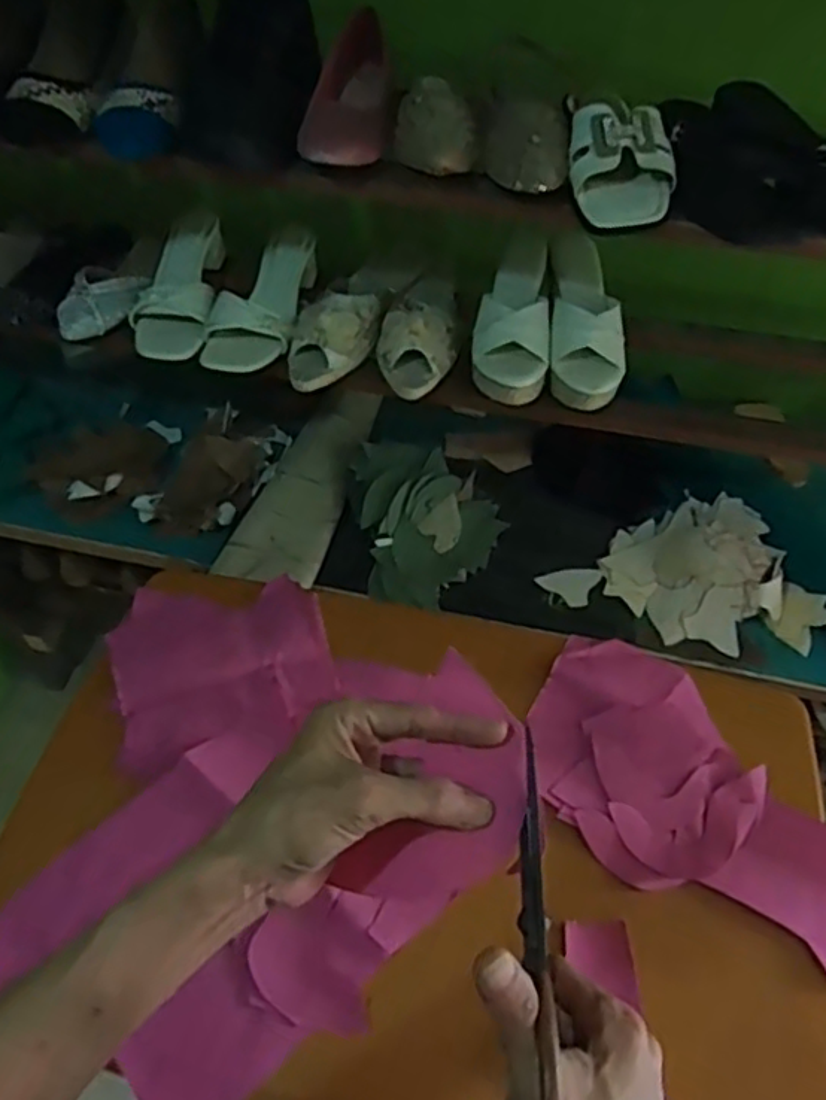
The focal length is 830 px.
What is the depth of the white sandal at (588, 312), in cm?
93.0
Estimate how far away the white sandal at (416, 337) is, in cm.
96.7
